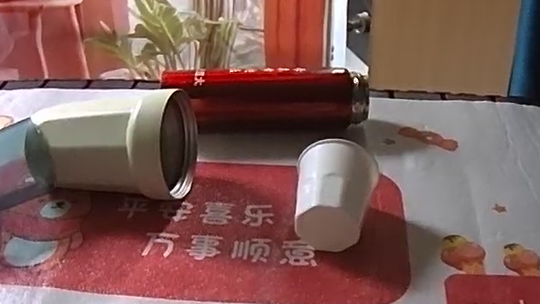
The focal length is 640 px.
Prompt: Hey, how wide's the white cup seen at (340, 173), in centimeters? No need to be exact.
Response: Something like 5 centimeters.

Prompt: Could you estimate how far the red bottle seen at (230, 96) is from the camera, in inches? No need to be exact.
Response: That's 23 inches.

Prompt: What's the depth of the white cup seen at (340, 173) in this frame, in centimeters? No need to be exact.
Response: 47 centimeters from the camera.

